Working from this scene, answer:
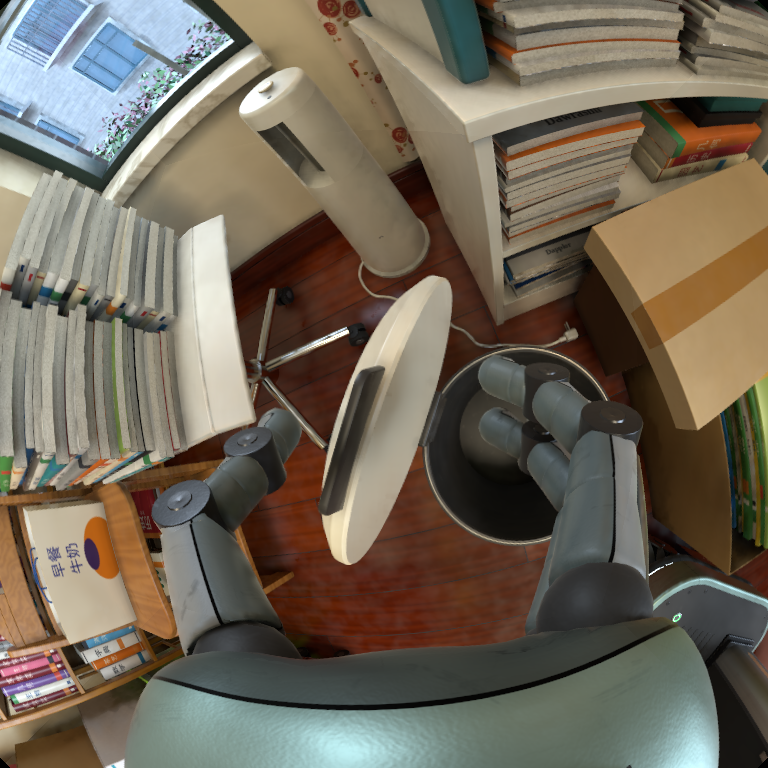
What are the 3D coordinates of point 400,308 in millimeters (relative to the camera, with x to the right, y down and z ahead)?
(9, -42, 178)

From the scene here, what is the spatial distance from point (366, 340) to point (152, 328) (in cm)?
50.2

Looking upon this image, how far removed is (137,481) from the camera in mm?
596

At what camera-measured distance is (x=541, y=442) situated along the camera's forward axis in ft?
0.333

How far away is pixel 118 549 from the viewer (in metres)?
0.477

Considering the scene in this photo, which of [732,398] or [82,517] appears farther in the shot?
[82,517]

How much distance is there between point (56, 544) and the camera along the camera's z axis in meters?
0.357

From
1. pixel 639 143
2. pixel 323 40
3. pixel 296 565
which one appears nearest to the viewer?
pixel 639 143

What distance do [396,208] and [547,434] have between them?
0.622m

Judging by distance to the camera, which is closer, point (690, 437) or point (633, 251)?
point (633, 251)

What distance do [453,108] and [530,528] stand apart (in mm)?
466

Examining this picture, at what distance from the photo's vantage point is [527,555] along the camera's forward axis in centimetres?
63.0

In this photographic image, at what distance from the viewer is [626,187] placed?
0.313 metres

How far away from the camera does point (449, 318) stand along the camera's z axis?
312 mm

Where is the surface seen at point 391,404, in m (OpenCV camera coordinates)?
(0.004, 0.011, 0.175)

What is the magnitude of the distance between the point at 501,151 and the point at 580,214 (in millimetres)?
185

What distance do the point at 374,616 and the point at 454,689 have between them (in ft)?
3.131

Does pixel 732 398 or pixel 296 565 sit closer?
pixel 732 398

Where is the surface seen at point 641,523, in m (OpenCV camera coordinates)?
(0.051, 0.027, 0.045)

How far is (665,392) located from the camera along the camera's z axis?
0.862 ft

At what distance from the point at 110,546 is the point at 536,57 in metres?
1.007

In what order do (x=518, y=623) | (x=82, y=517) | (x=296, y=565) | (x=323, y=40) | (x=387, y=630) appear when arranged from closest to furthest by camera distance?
(x=323, y=40), (x=82, y=517), (x=518, y=623), (x=387, y=630), (x=296, y=565)

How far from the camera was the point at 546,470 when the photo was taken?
93 mm
